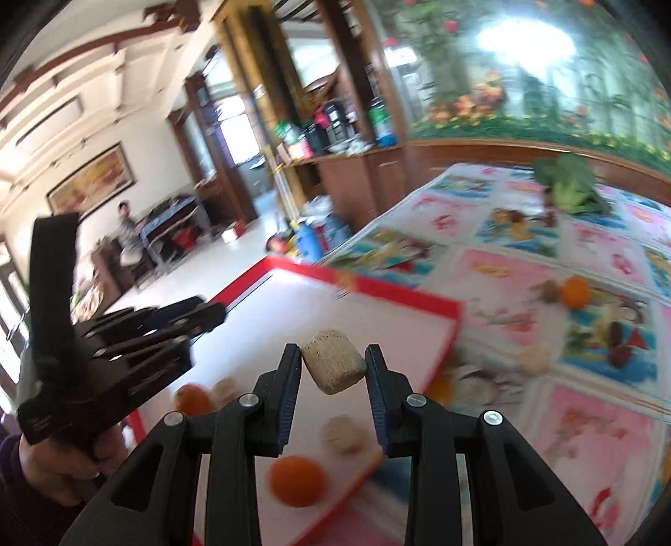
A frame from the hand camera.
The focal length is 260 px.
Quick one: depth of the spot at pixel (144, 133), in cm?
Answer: I'd estimate 302 cm.
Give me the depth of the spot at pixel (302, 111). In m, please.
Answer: That's 1.77 m.
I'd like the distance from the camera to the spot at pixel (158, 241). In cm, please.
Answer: It's roughly 293 cm from the lens.
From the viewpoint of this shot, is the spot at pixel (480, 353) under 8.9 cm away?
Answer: no
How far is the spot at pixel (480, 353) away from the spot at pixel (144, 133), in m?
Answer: Approximately 5.19 m.
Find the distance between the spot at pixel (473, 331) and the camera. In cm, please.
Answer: That's 20 cm.
